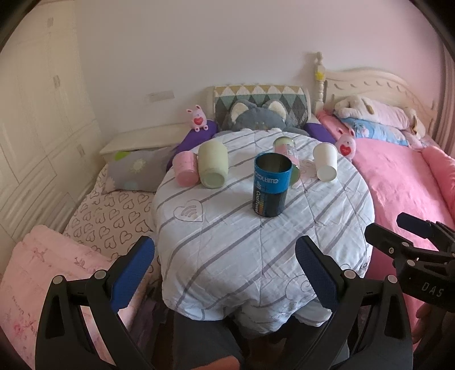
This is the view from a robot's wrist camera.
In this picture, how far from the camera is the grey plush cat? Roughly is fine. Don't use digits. One hundred two centimetres
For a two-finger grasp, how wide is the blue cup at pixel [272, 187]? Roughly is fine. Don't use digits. Six centimetres
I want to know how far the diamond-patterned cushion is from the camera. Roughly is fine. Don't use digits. One hundred eight centimetres
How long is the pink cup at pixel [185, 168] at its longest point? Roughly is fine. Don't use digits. Nine centimetres
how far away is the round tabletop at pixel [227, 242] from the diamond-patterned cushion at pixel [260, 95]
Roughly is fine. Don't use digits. One hundred eleven centimetres
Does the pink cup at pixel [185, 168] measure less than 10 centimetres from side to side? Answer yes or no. Yes
